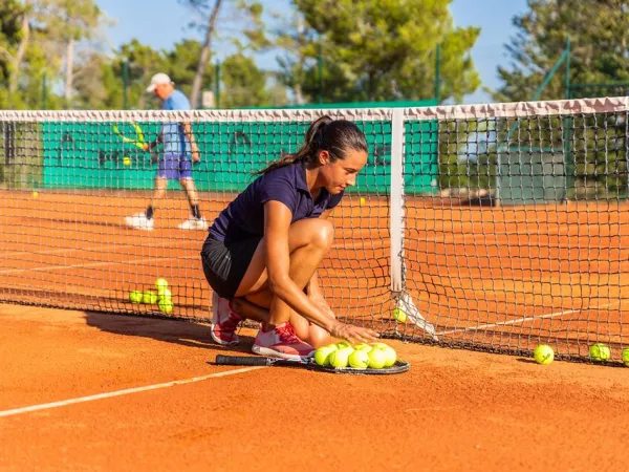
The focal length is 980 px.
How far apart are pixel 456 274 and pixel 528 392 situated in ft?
15.7

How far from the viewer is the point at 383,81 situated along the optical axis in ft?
101

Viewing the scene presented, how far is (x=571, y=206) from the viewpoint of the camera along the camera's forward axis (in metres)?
20.3

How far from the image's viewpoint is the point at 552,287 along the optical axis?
8.60m

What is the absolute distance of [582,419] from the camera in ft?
14.0

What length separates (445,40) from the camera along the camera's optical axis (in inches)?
1283

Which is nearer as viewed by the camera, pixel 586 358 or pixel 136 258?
pixel 586 358

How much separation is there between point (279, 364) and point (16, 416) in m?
1.61

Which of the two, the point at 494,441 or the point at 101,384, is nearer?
the point at 494,441

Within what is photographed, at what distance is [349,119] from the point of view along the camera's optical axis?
6.38 meters

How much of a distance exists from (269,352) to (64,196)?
12.8m

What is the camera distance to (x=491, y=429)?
4.07 meters

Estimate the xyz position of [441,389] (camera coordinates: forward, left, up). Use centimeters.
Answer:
(481, -63, -76)

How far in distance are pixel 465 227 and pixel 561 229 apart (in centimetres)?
156

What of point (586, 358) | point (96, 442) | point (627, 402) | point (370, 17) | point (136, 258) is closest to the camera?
point (96, 442)

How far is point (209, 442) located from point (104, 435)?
44 centimetres

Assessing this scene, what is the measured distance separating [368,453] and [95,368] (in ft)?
6.97

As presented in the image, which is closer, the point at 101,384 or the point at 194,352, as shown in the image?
the point at 101,384

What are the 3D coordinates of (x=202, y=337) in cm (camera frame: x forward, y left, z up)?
(637, 73, -66)

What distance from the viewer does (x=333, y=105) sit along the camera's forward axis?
2377 cm

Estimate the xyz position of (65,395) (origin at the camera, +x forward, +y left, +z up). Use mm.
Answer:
(4668, 1189, -763)

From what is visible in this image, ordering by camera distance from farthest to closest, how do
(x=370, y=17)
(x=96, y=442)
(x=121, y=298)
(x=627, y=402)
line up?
(x=370, y=17) > (x=121, y=298) > (x=627, y=402) > (x=96, y=442)

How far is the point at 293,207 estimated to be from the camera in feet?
16.9
